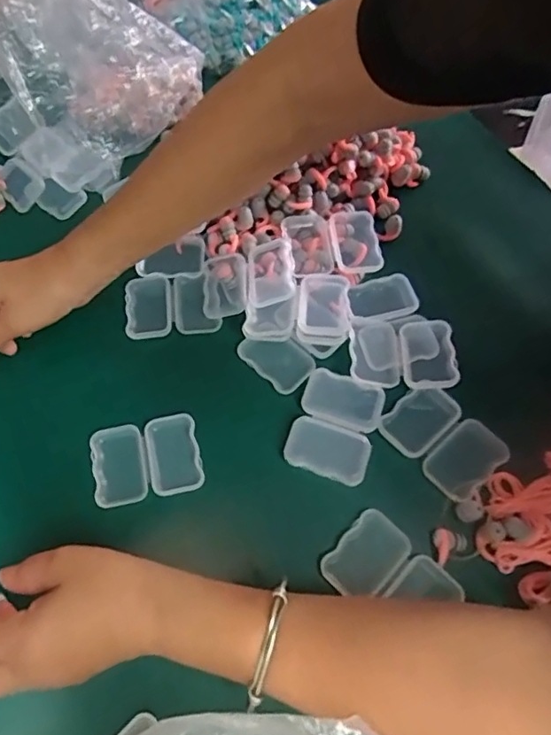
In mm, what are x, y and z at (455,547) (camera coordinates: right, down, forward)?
(114, 115, 373)

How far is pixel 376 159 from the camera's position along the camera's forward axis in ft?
1.57

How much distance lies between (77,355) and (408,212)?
324 mm

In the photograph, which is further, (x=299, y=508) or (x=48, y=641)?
(x=299, y=508)

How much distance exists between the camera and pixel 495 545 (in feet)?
1.24

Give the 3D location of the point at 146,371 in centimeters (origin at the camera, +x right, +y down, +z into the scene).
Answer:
(-11.1, 0.3, 45.8)

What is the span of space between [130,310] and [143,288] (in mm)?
25

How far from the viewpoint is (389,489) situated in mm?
403

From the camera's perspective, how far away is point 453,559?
377 millimetres

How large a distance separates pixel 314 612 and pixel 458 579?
13.3 centimetres

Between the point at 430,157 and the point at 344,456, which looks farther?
the point at 430,157

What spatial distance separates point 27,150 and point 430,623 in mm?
491

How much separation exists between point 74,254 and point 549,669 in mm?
355

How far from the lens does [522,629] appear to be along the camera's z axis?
24.9cm

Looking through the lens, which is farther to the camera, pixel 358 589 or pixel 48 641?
pixel 358 589

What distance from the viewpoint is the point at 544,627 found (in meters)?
0.25

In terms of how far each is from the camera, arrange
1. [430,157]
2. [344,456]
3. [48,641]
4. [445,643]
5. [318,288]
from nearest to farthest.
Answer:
1. [445,643]
2. [48,641]
3. [344,456]
4. [318,288]
5. [430,157]

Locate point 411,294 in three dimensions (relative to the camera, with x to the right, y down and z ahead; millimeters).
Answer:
(106, -60, 448)

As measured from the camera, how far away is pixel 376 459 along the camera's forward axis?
412 mm

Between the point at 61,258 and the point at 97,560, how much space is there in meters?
0.21

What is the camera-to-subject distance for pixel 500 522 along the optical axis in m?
0.37

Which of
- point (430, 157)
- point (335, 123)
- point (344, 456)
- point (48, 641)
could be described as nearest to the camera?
point (48, 641)

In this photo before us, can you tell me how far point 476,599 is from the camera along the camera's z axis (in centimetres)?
36.6
